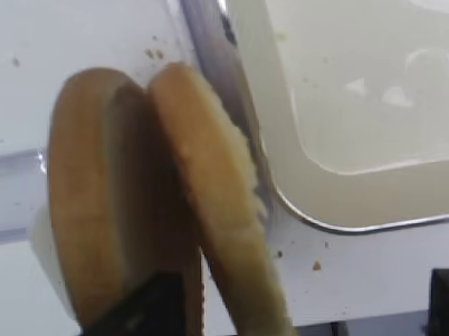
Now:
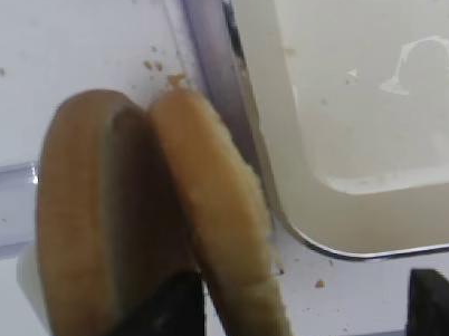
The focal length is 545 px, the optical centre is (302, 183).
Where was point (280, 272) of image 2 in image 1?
[279, 255]
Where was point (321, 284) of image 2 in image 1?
[317, 266]
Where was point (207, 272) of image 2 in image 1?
[198, 221]
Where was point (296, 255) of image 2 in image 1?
[292, 236]
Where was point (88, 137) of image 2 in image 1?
[90, 101]
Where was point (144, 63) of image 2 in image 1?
[146, 51]
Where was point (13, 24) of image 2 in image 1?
[25, 17]
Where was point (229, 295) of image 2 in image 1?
[218, 238]
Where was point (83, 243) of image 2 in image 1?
[84, 189]
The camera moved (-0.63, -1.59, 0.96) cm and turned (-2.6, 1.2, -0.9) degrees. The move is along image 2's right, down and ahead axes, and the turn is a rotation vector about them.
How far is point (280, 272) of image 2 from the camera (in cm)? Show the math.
Match in image 1: (279, 255)
Lens distortion: small
Corrected for the turn = (279, 255) rotated by (2.6, -1.2, 0.9) degrees = (267, 230)
Disparity in y = 230 - 272 = -42 px
Pixels from centre = 230 - 183 = 47 px
Depth = (focal length · move down - pixels from centre · move ahead) / disparity = (545 · (-1.59) - 47 · 0.96) / (-42) = (-866.55 - 45.12) / (-42) = -911.67 / (-42) = 21.7 cm
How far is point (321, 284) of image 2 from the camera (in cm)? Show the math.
Match in image 1: (317, 266)
Lens distortion: small
Corrected for the turn = (317, 266) rotated by (2.6, -1.2, 0.9) degrees = (304, 241)
Disparity in y = 241 - 284 = -43 px
Pixels from centre = 241 - 183 = 58 px
Depth = (focal length · move down - pixels from centre · move ahead) / disparity = (545 · (-1.59) - 58 · 0.96) / (-43) = (-866.55 - 55.68) / (-43) = -922.23 / (-43) = 21.4 cm
